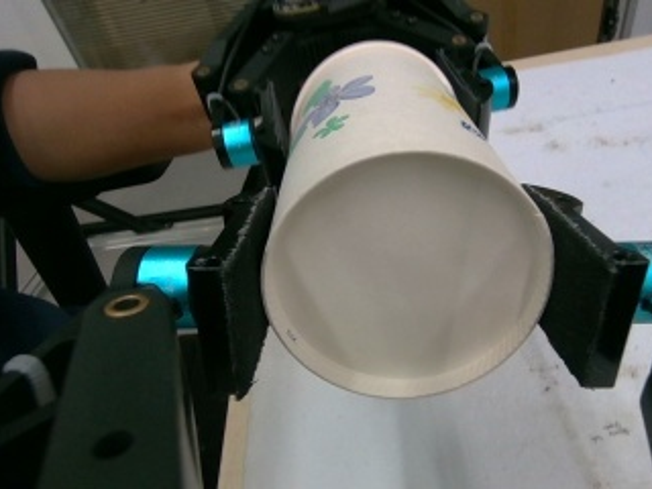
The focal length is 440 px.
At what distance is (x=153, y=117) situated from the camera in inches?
12.66

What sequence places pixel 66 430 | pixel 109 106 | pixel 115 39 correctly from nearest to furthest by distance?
1. pixel 66 430
2. pixel 109 106
3. pixel 115 39

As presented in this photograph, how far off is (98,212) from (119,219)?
2.49 inches

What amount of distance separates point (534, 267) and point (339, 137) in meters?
0.04

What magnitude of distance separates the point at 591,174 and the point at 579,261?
290 millimetres

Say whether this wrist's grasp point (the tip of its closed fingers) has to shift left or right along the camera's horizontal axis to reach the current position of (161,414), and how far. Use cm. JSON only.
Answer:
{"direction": "left", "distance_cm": 3.7}

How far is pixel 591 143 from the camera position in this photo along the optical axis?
1.137 feet

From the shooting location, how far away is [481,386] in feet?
0.68

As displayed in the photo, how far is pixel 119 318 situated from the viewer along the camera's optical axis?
0.226ft

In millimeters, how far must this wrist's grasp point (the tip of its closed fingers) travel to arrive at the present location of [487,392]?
126

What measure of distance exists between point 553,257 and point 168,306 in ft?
0.22

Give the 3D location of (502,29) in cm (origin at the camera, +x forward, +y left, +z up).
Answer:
(166.9, -68.9, 84.0)

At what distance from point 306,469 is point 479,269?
0.506 feet

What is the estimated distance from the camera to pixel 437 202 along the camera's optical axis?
73 millimetres

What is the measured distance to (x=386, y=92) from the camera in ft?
0.30

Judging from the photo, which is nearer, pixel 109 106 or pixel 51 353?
pixel 51 353

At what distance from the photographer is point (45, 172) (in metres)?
0.35

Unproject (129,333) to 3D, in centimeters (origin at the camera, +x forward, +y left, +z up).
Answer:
(6.6, 2.8, -1.3)

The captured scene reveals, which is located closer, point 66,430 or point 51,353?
point 66,430

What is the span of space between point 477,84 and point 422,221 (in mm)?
84

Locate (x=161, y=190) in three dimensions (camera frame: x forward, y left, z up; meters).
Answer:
(1.724, 0.614, 0.204)

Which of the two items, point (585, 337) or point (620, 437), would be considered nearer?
point (585, 337)

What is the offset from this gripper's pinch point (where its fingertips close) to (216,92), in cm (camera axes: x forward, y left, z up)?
(5.3, 5.7, 6.2)

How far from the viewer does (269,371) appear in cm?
24.1

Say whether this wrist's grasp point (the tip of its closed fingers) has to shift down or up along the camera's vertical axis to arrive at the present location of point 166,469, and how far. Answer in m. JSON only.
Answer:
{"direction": "down", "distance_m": 0.017}

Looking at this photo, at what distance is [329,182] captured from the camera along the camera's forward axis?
0.236 feet

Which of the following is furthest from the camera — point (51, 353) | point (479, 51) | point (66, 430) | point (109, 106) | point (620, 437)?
point (109, 106)
